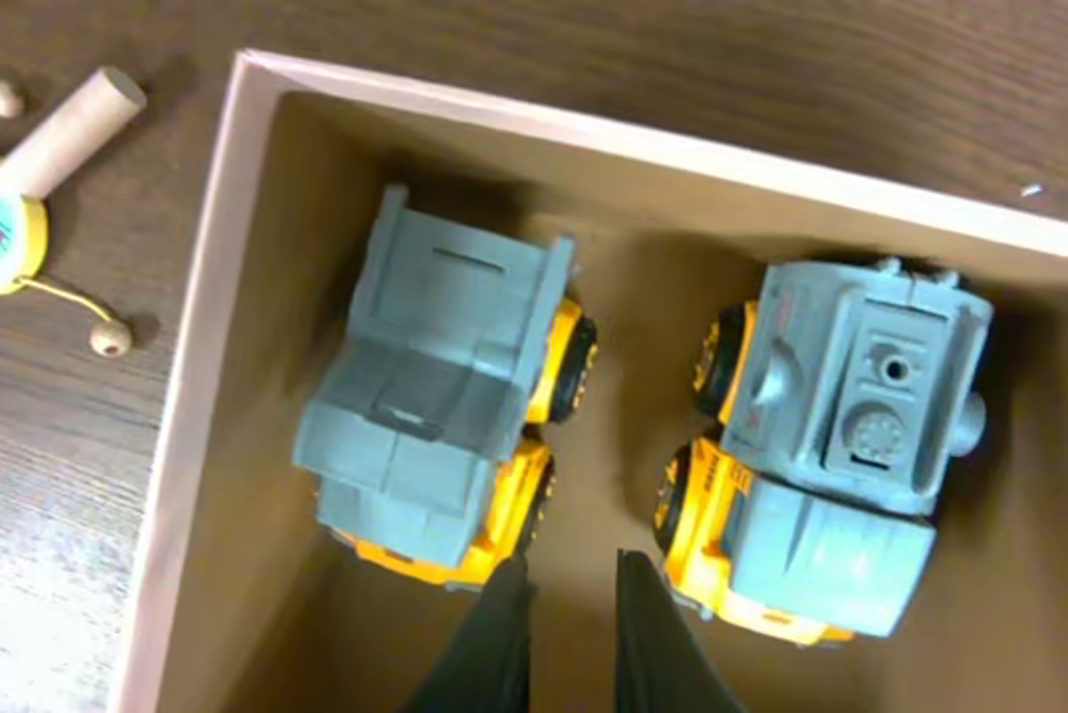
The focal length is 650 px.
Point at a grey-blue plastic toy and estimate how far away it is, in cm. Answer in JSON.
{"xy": [411, 424], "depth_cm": 14.2}
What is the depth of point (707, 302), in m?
0.21
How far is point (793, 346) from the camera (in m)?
0.15
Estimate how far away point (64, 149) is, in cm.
21.9
